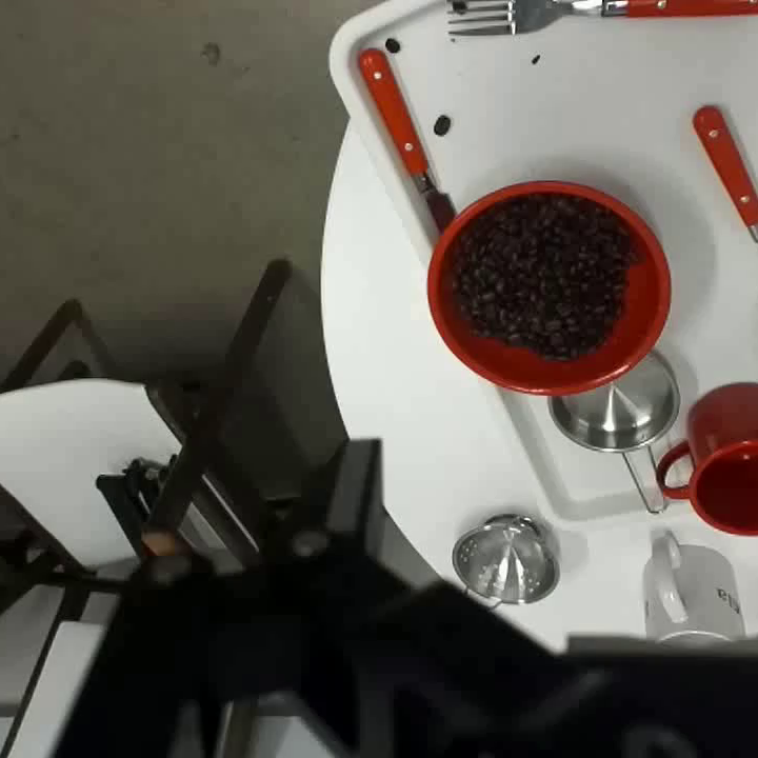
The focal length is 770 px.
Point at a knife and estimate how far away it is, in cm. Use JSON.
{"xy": [404, 138], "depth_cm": 52.7}
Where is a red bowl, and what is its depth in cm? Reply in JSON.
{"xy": [640, 300], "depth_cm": 54.6}
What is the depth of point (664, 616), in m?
0.657
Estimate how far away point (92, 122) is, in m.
1.373
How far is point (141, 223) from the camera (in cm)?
148.6
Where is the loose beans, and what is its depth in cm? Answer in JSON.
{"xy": [443, 125], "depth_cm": 52.5}
